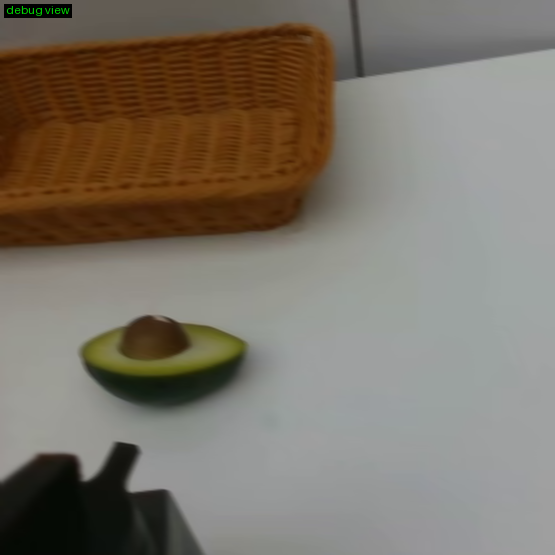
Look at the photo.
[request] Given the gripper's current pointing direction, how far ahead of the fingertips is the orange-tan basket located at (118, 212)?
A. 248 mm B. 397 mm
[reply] B
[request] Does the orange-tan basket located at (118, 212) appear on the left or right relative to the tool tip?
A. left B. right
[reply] A
